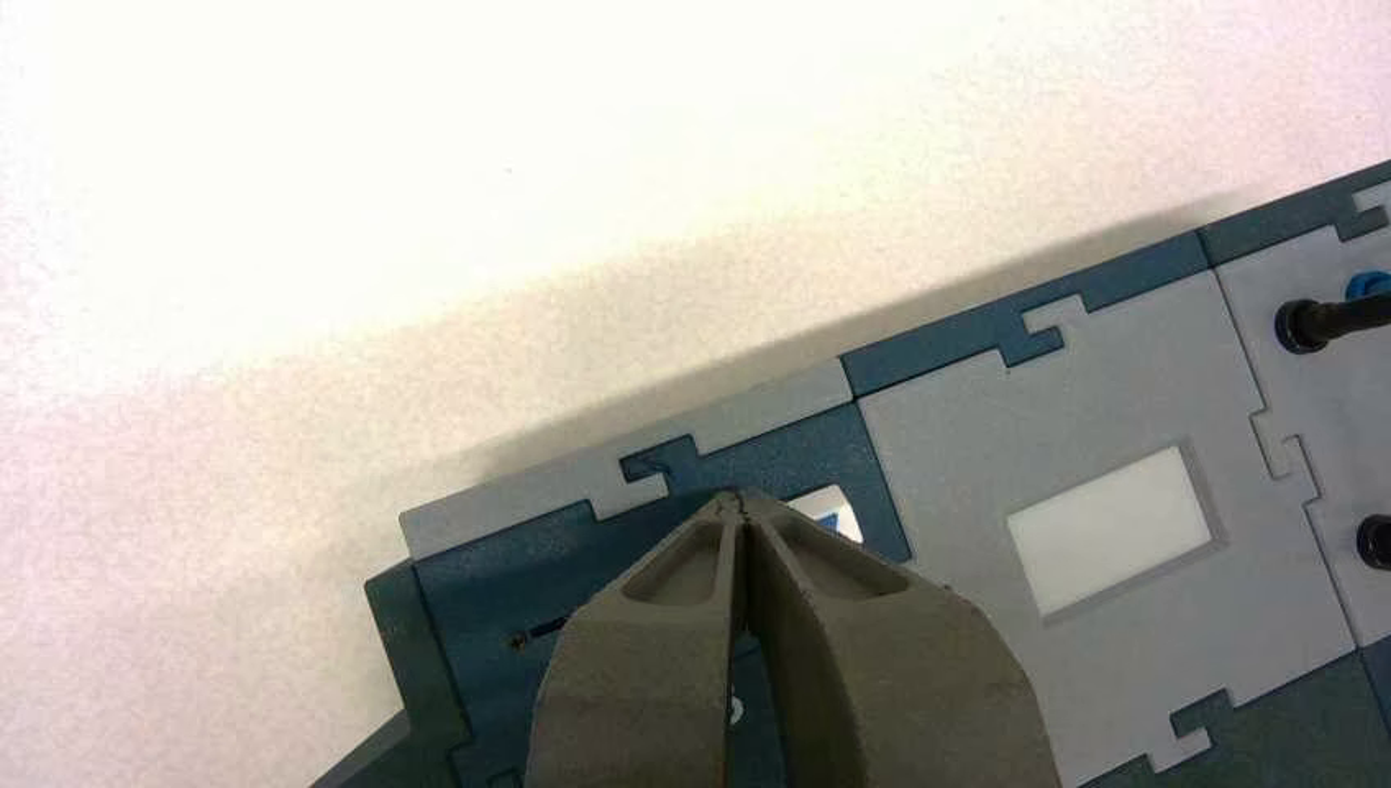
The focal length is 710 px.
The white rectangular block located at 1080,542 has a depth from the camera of sixteen centimetres.
